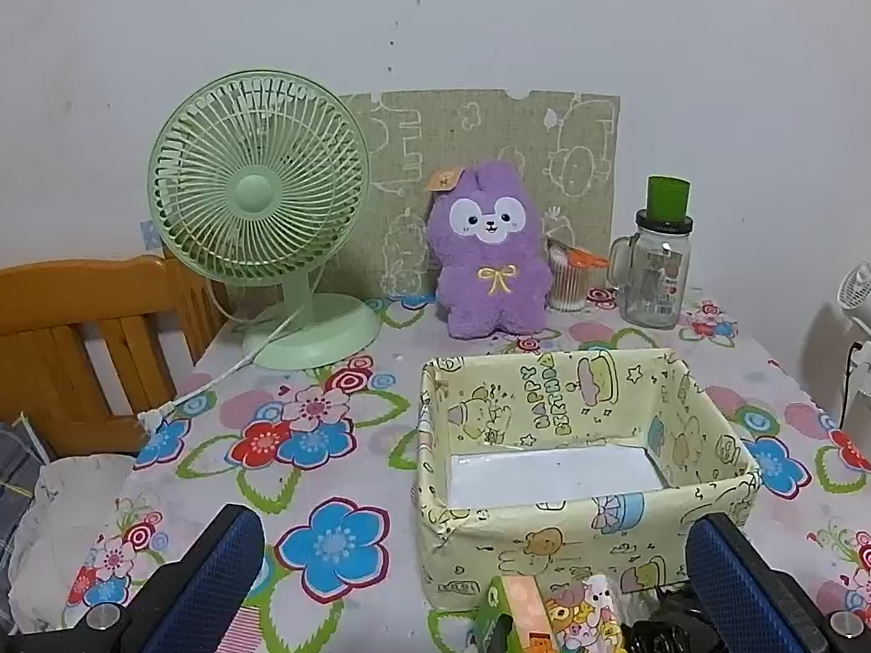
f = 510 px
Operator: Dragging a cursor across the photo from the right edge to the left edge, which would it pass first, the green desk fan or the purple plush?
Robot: The purple plush
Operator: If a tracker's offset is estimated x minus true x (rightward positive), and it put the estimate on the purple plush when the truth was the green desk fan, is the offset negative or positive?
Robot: Positive
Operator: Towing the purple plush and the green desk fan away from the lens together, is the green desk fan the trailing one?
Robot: Yes
